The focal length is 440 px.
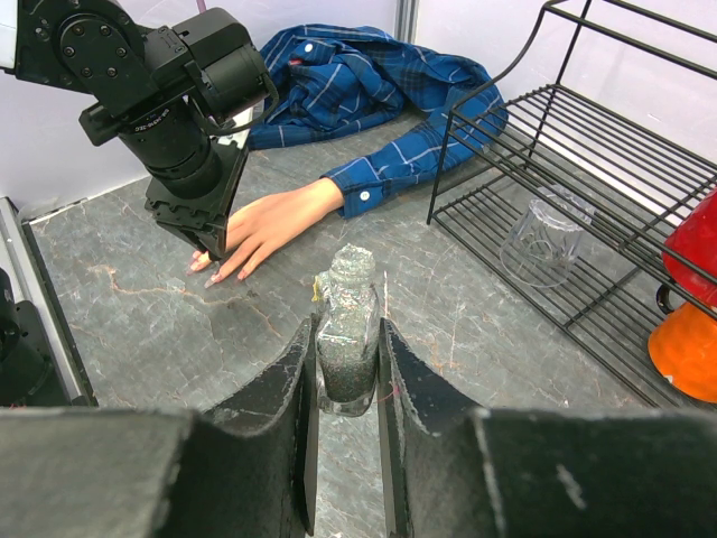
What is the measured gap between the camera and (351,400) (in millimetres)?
128

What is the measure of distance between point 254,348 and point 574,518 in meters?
0.46

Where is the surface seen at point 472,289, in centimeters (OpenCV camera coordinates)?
(13.7, 2.3, 51.8)

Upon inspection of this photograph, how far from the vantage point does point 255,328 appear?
1.579ft

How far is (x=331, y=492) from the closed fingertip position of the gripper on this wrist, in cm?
28.7

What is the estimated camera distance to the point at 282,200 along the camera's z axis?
21.66 inches

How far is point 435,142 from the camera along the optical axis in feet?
2.02

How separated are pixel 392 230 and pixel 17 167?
1.715ft

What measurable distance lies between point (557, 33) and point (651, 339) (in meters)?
0.45

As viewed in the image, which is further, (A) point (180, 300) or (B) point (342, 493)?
(A) point (180, 300)

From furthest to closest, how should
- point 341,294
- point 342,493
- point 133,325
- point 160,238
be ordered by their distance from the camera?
point 160,238, point 133,325, point 342,493, point 341,294

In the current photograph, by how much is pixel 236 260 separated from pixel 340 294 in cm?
42.2

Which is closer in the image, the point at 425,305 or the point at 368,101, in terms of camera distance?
the point at 425,305

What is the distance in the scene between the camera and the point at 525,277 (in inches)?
20.25

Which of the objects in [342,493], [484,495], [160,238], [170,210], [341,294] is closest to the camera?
[484,495]

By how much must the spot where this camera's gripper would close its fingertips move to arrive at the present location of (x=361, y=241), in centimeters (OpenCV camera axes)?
(0.8, -5.7, 41.6)

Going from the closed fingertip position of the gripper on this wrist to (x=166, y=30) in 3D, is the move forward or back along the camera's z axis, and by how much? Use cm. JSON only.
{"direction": "forward", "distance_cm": 16.1}

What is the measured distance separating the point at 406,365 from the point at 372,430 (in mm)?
333

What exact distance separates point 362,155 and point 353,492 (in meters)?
0.48

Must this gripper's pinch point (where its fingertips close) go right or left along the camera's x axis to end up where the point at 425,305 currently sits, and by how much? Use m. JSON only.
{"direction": "right", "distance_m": 0.081}

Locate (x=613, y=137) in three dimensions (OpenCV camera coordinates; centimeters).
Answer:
(37.4, -19.3, 63.1)

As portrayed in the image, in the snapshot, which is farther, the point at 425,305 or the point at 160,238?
the point at 160,238

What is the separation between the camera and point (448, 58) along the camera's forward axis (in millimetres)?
649

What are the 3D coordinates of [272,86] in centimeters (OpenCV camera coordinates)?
(-6.7, -14.6, 34.7)

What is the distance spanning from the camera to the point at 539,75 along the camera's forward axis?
67.8 cm

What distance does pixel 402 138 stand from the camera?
612 millimetres

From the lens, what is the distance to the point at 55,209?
0.63 meters
